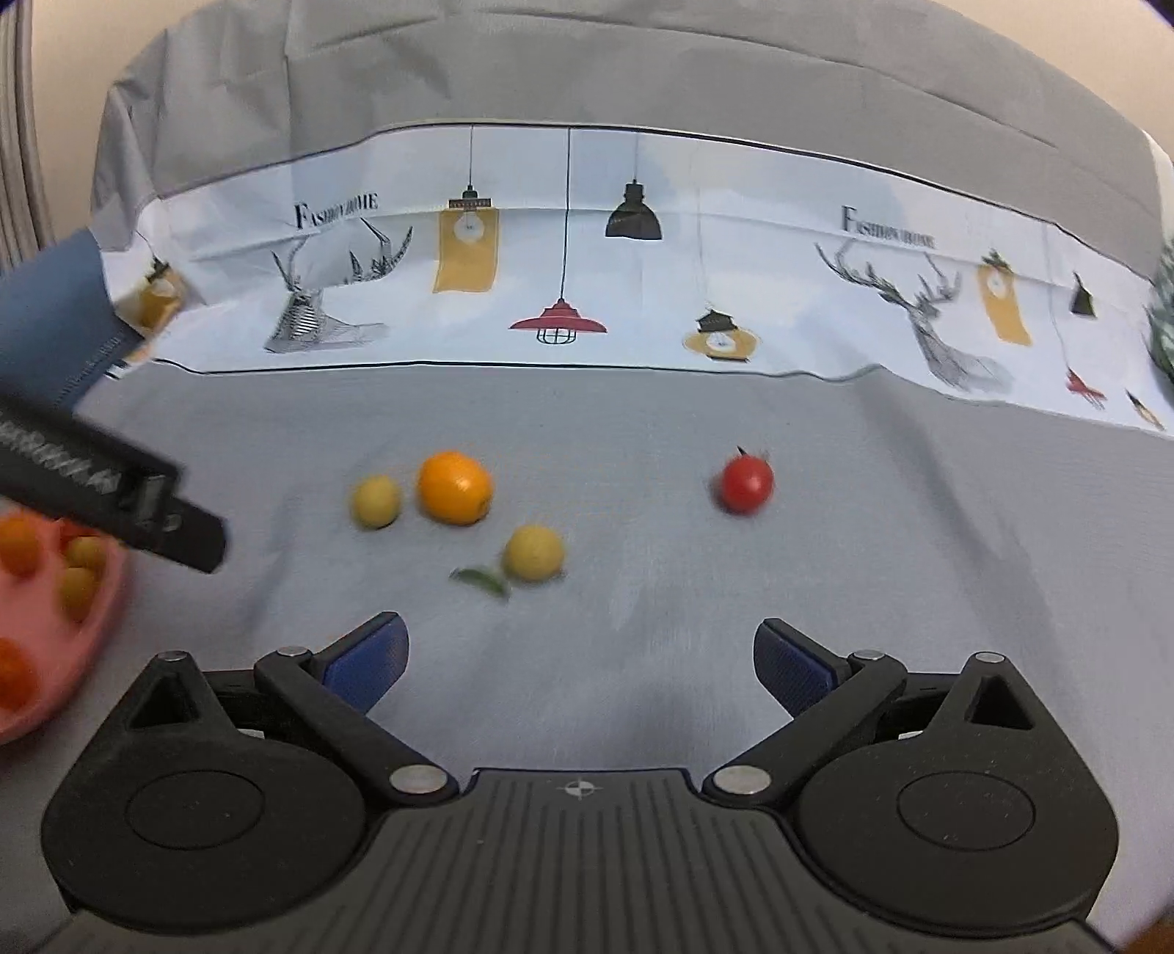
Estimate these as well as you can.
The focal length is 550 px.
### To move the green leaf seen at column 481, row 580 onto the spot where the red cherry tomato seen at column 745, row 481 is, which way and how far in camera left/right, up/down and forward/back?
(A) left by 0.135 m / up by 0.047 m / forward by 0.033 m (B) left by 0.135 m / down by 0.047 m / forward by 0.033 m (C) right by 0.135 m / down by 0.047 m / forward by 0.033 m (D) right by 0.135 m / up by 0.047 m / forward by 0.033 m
D

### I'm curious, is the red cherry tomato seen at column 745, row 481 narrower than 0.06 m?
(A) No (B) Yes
B

